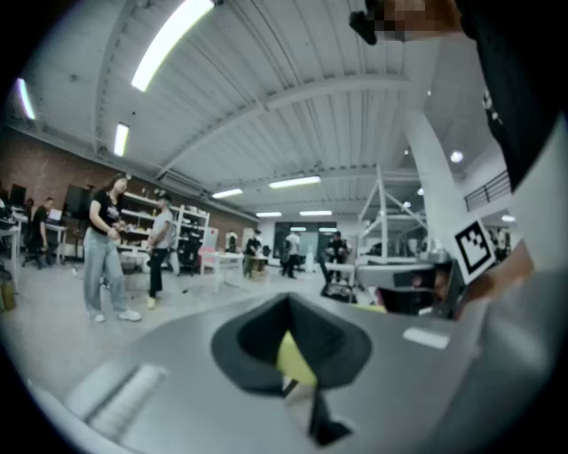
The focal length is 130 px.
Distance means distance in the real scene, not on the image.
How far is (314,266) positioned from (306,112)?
602.9 centimetres

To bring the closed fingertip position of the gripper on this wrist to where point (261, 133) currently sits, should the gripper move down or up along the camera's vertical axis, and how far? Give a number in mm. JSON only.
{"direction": "up", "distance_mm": 1662}

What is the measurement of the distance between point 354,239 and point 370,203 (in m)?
3.834

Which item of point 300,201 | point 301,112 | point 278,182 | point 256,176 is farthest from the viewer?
point 300,201

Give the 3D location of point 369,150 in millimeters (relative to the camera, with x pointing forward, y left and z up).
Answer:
(2023, -1543, 1422)

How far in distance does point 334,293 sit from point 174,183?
4815mm

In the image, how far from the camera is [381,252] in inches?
75.86

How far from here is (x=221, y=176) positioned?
11.443 feet

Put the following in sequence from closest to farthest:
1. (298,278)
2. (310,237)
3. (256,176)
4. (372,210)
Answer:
(372,210)
(256,176)
(298,278)
(310,237)

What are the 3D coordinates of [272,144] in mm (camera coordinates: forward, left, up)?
(2262, 259, 1546)

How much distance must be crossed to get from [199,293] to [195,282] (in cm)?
68.9

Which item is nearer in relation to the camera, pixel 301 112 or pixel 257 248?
pixel 301 112

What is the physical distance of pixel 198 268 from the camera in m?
3.538

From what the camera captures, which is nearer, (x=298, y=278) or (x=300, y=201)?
(x=298, y=278)

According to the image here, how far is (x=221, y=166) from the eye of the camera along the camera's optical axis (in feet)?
9.843

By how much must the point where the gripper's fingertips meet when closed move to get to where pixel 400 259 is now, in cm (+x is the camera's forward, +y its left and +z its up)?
(88.3, -105.3, -24.5)

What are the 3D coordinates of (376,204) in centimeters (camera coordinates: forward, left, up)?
(191.4, -147.9, 37.3)

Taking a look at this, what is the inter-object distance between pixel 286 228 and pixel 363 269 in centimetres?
629.6

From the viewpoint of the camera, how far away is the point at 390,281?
5.19 inches

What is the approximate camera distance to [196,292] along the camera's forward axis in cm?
220.1

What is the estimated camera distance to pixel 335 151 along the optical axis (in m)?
2.240

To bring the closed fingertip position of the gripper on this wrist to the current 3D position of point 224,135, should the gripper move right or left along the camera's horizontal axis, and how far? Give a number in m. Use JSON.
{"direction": "left", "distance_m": 1.119}

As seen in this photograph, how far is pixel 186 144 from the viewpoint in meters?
2.092

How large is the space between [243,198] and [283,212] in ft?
5.874

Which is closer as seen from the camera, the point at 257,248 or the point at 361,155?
the point at 361,155

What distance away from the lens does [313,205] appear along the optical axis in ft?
16.956

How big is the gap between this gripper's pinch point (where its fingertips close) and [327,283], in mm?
1776
